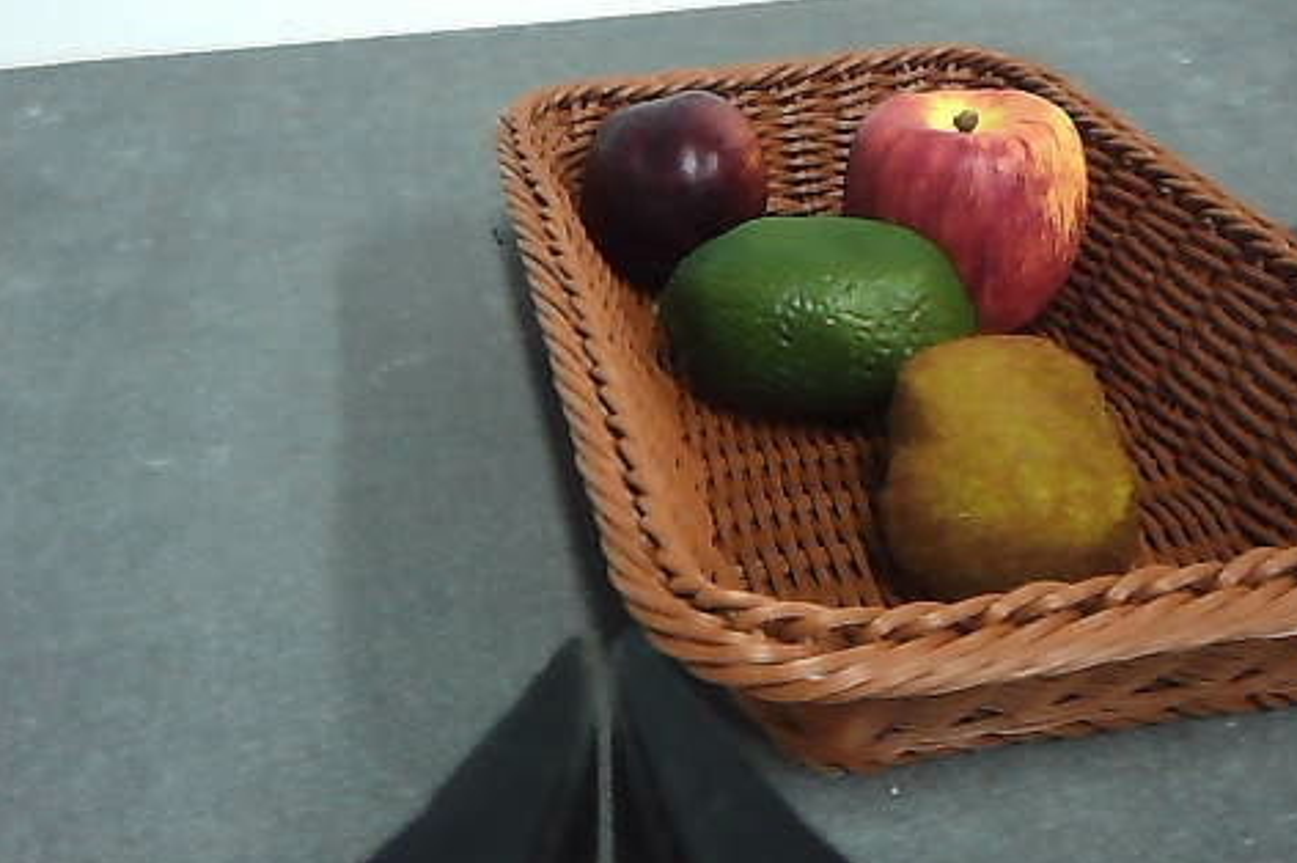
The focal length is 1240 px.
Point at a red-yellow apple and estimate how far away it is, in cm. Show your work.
Position in the image: (974, 196)
Edge pixels: (885, 100), (1073, 265)
Size in pixels = √((1073 - 885)² + (265 - 100)²) = 250 px
Actual size ≈ 7.2 cm
Distance = focal length × actual size / size in pixels = 1240 × 7.2 / 250 = 35.7 cm
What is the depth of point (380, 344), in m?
0.414
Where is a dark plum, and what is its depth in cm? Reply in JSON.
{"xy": [671, 180], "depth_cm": 38.3}
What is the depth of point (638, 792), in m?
0.098
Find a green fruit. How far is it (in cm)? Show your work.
Position in the image: (817, 311)
Edge pixels: (658, 318), (976, 318)
Size in pixels = 976 - 658 = 318 px
Actual size ≈ 8.5 cm
Distance = focal length × actual size / size in pixels = 1240 × 8.5 / 318 = 33.1 cm
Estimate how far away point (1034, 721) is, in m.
0.248
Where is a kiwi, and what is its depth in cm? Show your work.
Position in the image: (1009, 463)
Edge pixels: (883, 481), (1121, 441)
Size in pixels = √((1121 - 883)² + (481 - 441)²) = 241 px
Actual size ≈ 5.0 cm
Distance = focal length × actual size / size in pixels = 1240 × 5.0 / 241 = 25.7 cm
